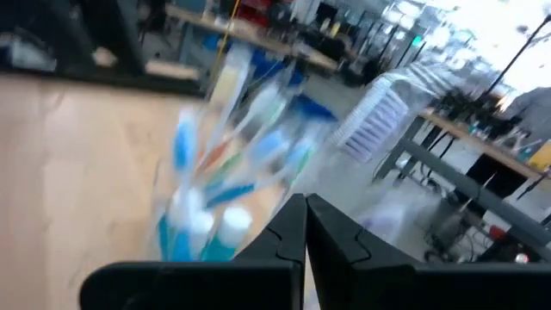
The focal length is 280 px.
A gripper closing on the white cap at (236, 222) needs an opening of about 2.2 centimetres.
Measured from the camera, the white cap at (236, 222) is 20.5 centimetres away.
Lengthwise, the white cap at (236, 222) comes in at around 3.1 centimetres.
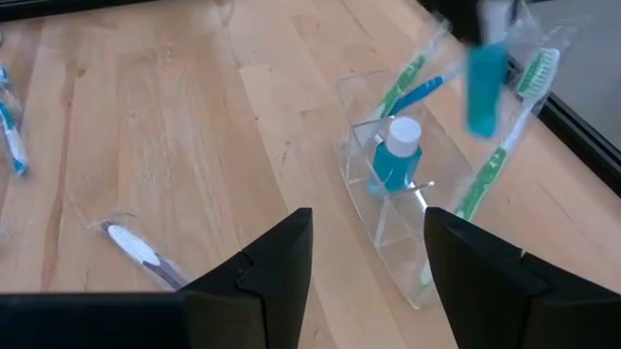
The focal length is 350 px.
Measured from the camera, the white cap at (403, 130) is 26.6 centimetres away.
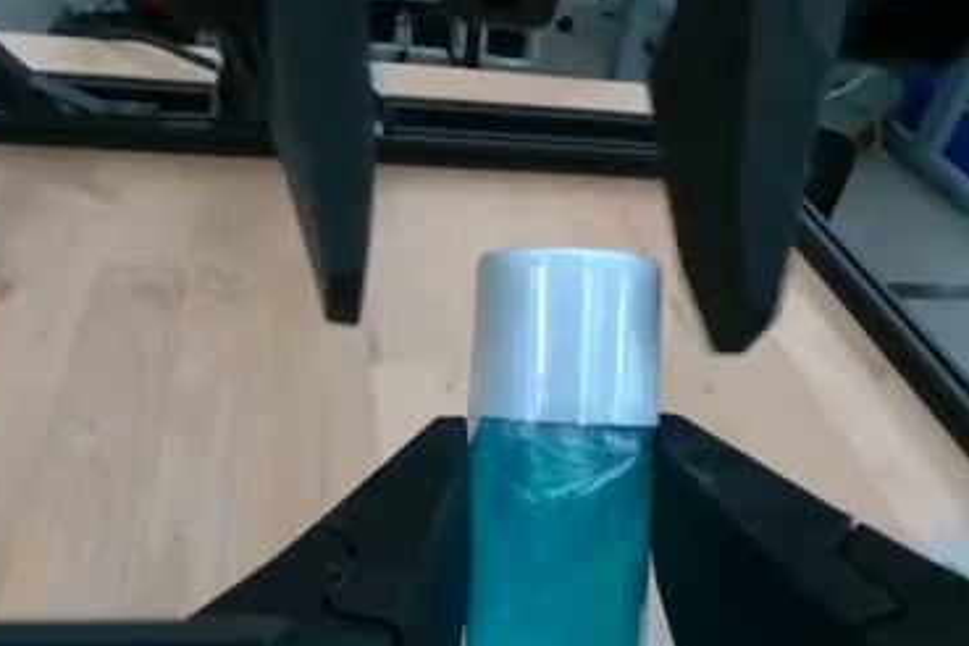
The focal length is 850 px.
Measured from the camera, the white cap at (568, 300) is 9.6 centimetres away.
